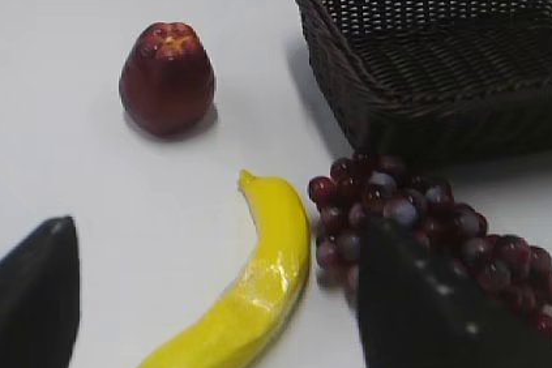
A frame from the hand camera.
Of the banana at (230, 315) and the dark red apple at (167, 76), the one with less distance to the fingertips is the banana.
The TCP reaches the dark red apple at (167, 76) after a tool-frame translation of 33 mm to the left, 76 mm down and 332 mm forward.
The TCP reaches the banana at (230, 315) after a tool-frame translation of 9 mm to the right, 173 mm down and 197 mm forward.
